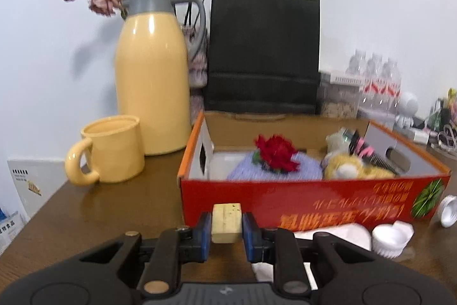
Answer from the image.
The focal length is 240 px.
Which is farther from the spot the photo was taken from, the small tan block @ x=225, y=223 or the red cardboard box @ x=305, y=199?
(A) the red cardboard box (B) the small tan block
(A) the red cardboard box
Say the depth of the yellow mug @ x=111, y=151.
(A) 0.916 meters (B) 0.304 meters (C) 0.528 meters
(B) 0.304 meters
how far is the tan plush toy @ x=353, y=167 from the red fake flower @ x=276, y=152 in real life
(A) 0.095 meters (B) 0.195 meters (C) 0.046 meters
(A) 0.095 meters
